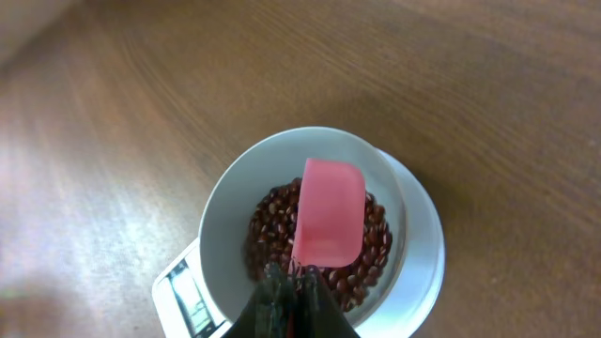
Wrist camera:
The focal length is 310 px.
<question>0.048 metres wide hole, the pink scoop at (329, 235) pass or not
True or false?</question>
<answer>True.</answer>
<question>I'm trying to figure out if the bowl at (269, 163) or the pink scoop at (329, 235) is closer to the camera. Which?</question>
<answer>The pink scoop.</answer>
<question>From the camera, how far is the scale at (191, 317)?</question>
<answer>23.5 centimetres.</answer>
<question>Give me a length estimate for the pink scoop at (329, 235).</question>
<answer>3.4 centimetres.</answer>
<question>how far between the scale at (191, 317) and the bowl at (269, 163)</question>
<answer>13.9 centimetres.</answer>
